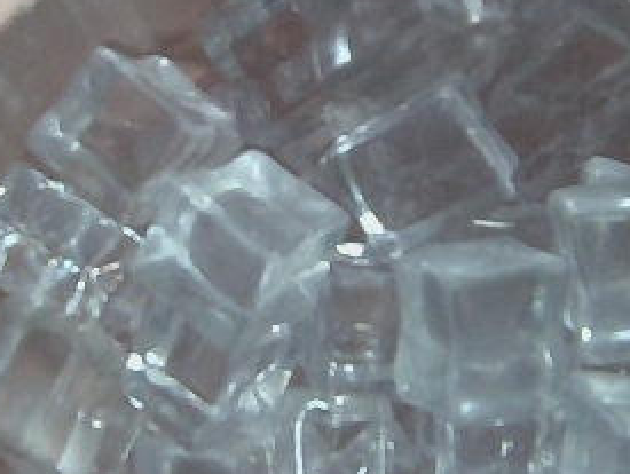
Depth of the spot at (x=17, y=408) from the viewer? It's roughly 17 cm from the lens.
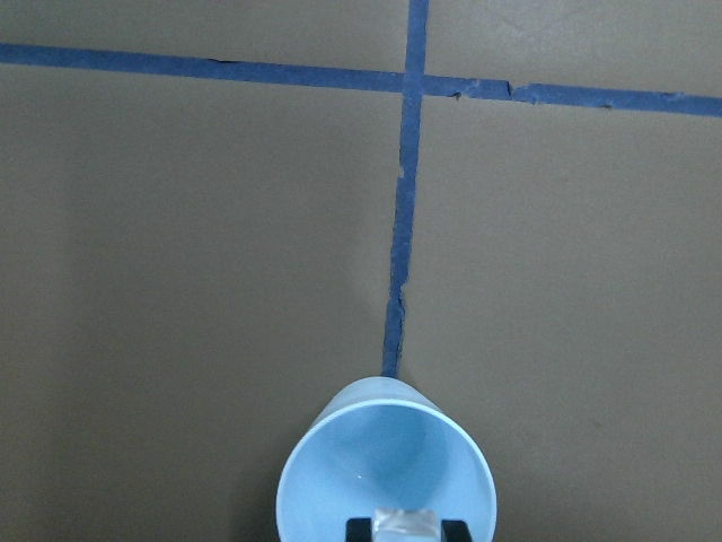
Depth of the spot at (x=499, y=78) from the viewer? It's roughly 26 cm from the lens.
